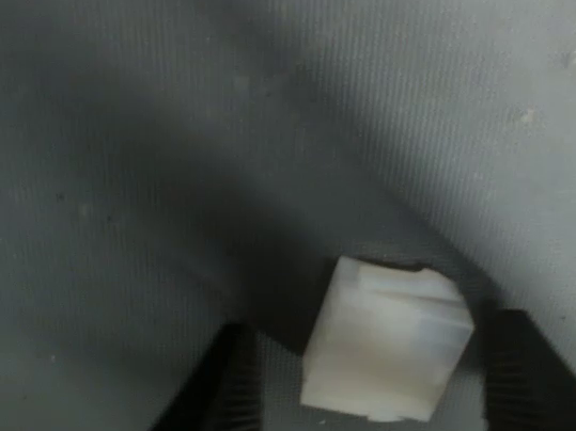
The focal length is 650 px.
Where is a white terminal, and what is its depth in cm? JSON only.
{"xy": [392, 331], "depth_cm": 10.8}
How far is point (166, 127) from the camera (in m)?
0.102
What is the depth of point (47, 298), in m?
0.111
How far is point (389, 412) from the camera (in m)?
0.114
